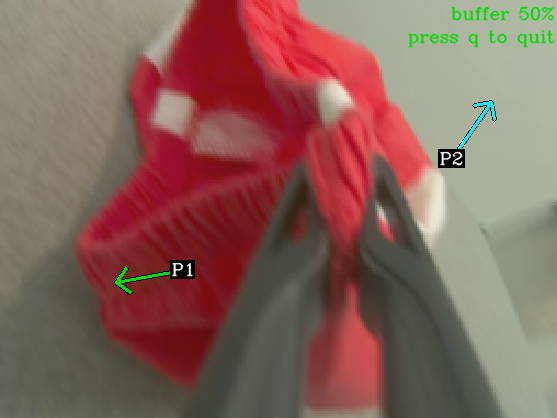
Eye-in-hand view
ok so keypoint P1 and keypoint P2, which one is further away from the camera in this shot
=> keypoint P2
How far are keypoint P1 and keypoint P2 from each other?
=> 0.881 m
